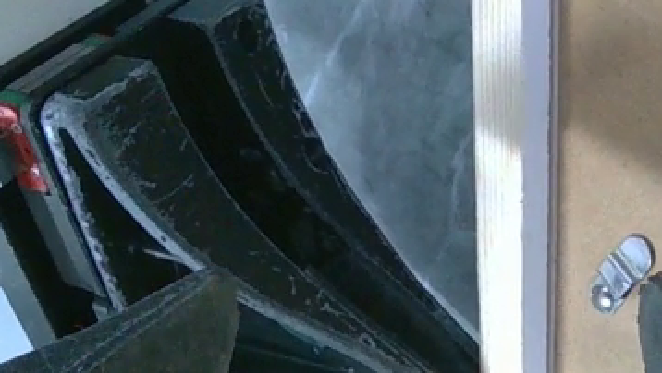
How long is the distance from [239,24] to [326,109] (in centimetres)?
8.2

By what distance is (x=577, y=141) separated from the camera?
6.11 inches

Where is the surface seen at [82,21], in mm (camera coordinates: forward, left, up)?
(182, 52, 35)

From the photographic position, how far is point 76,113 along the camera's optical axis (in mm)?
155

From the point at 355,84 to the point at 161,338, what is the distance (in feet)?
0.46

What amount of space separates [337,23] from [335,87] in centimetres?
2.1

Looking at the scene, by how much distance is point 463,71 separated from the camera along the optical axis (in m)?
0.20

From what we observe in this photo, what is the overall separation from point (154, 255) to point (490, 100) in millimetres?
79

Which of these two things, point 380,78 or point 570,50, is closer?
point 570,50

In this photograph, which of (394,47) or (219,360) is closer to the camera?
(219,360)

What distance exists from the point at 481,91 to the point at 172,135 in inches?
2.48

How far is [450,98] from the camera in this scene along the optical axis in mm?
205

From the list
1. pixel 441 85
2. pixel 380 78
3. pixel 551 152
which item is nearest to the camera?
pixel 551 152

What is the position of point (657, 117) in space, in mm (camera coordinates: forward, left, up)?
(137, -59, 13)

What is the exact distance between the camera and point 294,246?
0.19 m

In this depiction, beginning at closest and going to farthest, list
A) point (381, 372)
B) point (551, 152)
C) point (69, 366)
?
point (69, 366)
point (551, 152)
point (381, 372)

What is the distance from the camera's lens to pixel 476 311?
0.718ft

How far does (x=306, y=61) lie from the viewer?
0.27m

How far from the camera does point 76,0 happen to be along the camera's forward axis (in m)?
0.18

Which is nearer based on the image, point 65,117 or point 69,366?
point 69,366

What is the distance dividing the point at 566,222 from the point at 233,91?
0.258ft

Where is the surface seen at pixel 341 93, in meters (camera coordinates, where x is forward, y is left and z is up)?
(0.253, -0.004, 0.029)

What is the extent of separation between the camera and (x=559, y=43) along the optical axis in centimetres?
15.2
